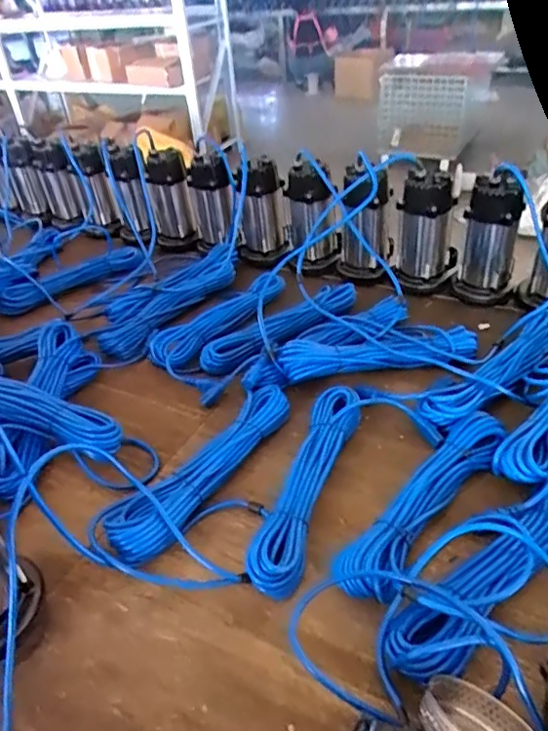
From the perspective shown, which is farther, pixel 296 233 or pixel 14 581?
pixel 296 233

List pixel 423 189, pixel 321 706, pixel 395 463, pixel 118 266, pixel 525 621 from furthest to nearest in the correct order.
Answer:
pixel 118 266, pixel 423 189, pixel 395 463, pixel 525 621, pixel 321 706

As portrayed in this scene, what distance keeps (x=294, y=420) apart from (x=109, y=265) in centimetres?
69.5

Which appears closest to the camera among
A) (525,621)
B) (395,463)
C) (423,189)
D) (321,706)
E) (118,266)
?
(321,706)

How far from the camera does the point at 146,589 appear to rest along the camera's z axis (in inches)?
26.33

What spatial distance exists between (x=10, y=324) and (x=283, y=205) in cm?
66.0

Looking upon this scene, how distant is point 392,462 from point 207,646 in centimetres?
37.0

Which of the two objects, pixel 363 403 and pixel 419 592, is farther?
pixel 363 403

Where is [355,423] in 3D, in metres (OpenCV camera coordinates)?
(0.125, 0.089, 0.849)

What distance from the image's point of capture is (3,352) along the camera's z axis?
103.1 centimetres

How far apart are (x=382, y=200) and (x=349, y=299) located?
22.4 centimetres

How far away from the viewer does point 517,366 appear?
92.7 centimetres

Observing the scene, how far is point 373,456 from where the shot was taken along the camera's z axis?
0.83 metres

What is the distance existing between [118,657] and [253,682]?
15.8 cm

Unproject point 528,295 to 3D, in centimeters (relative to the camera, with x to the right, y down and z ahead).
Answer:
(50.9, -14.0, 111.4)

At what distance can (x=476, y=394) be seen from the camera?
0.86 metres

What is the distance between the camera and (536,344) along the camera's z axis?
3.149 feet

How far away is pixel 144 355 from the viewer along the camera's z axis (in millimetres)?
1060

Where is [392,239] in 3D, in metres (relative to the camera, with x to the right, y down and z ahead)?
(0.274, -0.292, 1.283)

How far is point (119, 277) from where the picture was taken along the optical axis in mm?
1299

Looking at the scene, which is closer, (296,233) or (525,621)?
(525,621)

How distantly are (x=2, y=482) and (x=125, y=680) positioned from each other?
0.33 meters

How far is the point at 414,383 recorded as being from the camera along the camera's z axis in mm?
951
